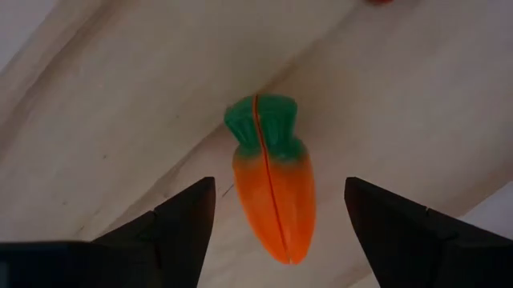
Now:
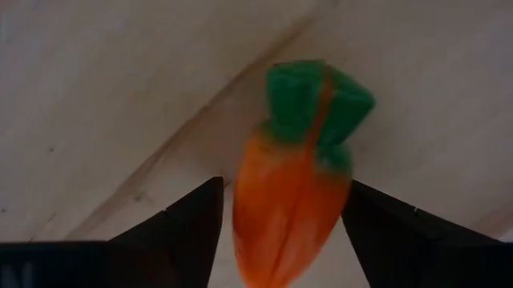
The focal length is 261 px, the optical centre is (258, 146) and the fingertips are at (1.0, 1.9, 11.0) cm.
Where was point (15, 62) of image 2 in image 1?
[86, 97]
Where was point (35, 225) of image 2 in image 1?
[85, 216]
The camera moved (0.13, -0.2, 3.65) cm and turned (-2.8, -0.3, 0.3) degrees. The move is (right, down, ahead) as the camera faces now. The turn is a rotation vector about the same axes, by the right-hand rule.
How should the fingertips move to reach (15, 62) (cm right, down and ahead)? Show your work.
Same point in image 1: (86, 97)
Lens distortion: small
Corrected for the turn = (86, 97) rotated by (2.8, 0.3, -0.3) degrees = (86, 85)
Parallax in x = 86 − 15 = 71 px
Pixels from centre = 86 − 258 = -172 px
Depth = (focal length × move right − pixels from centre × move ahead) ÷ parallax = (261 × 0.13 − (-172) × 3.65) ÷ 71 = (33.93 − (-627.8)) ÷ 71 = 661.73 ÷ 71 = 9.3 cm
Right of the camera ≈ -8.8 cm
Down from the camera ≈ -3.1 cm
Offset = (right, down, depth) − fingertips = (-8.8, -3.1, 9.3) − (1.0, 1.9, 11.0) = (-9.8, -5.0, -1.7) cm
Is that point where the fingertips would close? no
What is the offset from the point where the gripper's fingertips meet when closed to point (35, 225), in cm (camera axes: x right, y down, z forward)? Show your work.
Same point in image 1: (85, 216)
Lens distortion: small
Corrected for the turn = (85, 216) rotated by (2.8, 0.3, -0.3) degrees = (89, 203)
Parallax in x = 89 − 35 = 54 px
Pixels from centre = 89 − 258 = -169 px
Depth = (focal length × move right − pixels from centre × move ahead) ÷ parallax = (261 × 0.13 − (-169) × 3.65) ÷ 54 = (33.93 − (-616.85)) ÷ 54 = 650.78 ÷ 54 = 12.1 cm
Right of the camera ≈ -10.5 cm
Down from the camera ≈ 3.7 cm
Offset = (right, down, depth) − fingertips = (-10.5, 3.7, 12.1) − (1.0, 1.9, 11.0) = (-11.5, 1.8, 1.1) cm
Is that point where the fingertips would close? no
